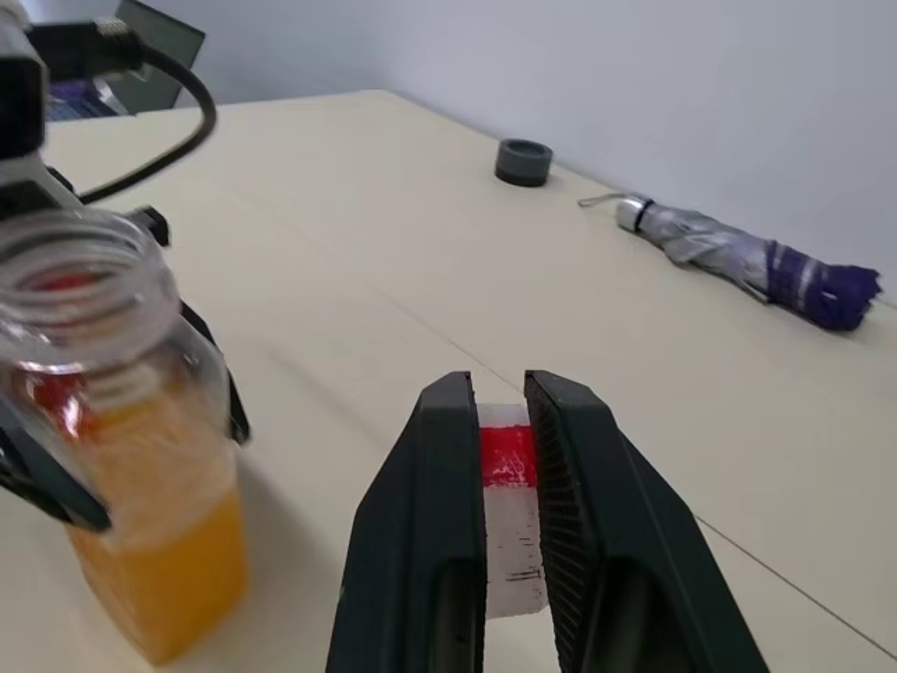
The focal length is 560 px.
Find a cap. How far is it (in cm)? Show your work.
Pixel: (524, 166)
Edge pixels: (498, 157), (548, 169)
Span in pixels = √((548 − 498)² + (169 − 157)²) = 51 px
Real span ≈ 6.0 cm
Distance = focal length × real span ÷ span in pixels = 560 × 6.0 ÷ 51 = 65.9 cm
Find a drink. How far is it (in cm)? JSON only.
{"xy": [163, 554], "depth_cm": 16.8}
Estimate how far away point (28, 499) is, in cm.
14.0
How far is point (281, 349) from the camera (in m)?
0.352
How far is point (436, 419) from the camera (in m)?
0.075
